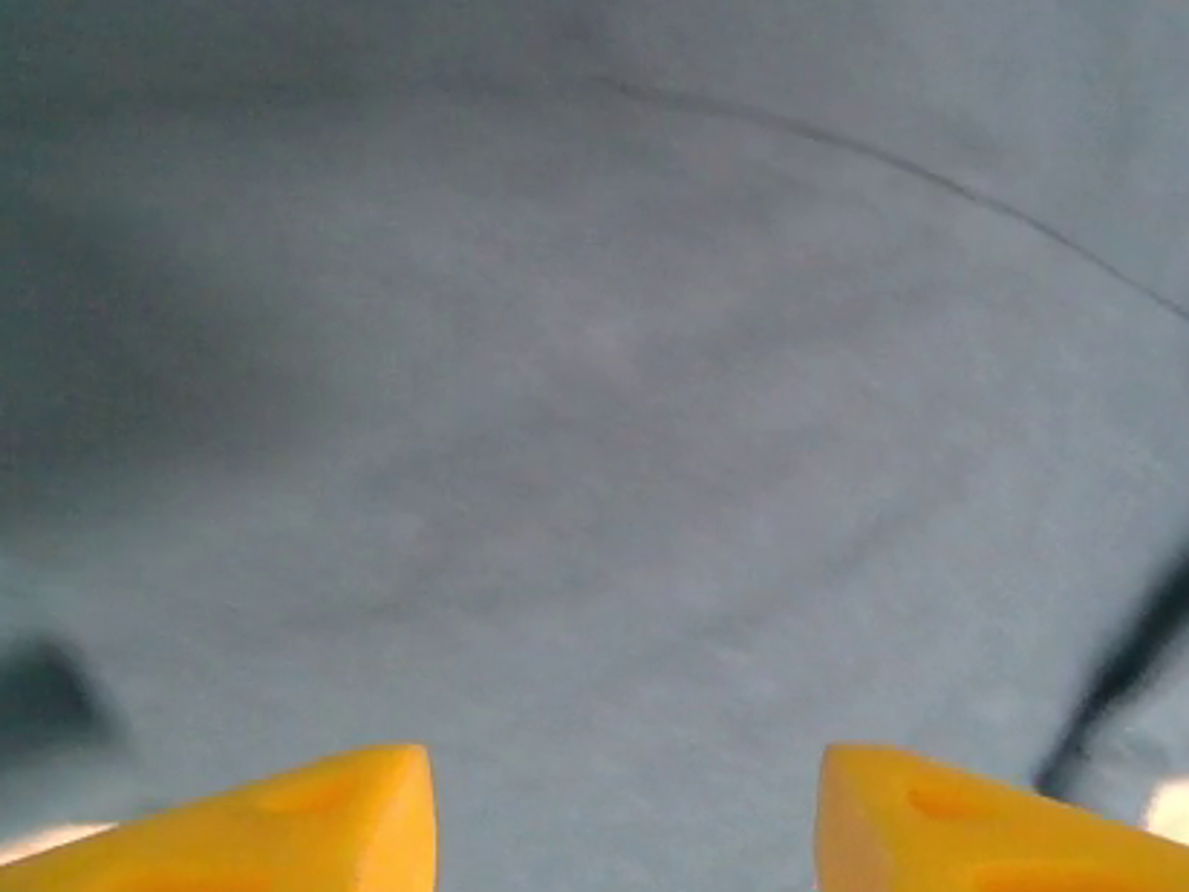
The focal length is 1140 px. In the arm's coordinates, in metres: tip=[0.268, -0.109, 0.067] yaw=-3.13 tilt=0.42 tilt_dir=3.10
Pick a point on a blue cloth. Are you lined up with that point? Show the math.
Blue cloth: at (624, 267)
Spot straight below the gripper: (436, 479)
Offset right in the picture ≈ 0.025 m
Offset up in the picture ≈ 0.024 m
Picture right, in the arm's axes = (cos(yaw), sin(yaw)) = (cos(-3.13), sin(-3.13)) = (-1.000, -0.012)
Picture up, in the arm's axes = (-sin(yaw), cos(yaw)) = (0.012, -1.000)
Move = offset right × picture right + offset up × picture up = 0.025 × (-1.000, -0.012) + 0.024 × (0.012, -1.000) = (-0.025, -0.024) m
Goal = tip + move = (0.268, -0.109) + (-0.025, -0.024) = (0.243, -0.133) m
Length of the move = √((-0.025)² + (-0.024)²) = 0.035 m
Lined up (within 0.02 m)? 0.035 ≥ 0.02, so no
